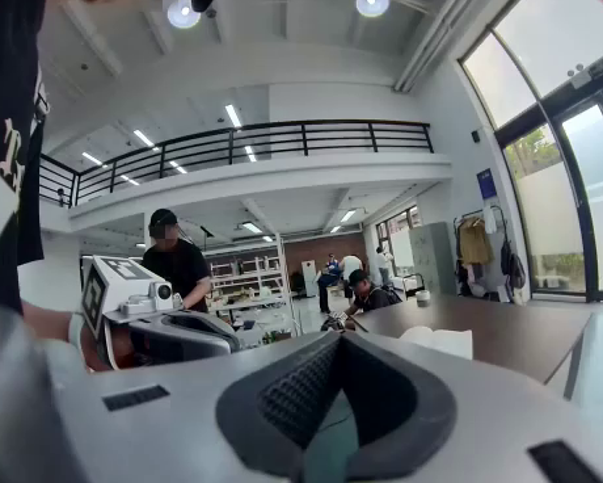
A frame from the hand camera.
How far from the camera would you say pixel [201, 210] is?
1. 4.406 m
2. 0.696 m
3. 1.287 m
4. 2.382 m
1

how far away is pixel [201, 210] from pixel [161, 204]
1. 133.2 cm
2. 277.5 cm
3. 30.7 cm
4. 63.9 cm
1

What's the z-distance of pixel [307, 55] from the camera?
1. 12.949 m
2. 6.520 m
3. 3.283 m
3

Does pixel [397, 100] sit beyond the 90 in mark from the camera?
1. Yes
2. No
1

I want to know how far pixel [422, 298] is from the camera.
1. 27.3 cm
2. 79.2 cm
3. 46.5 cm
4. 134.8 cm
4

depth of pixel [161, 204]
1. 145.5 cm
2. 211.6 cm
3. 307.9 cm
3

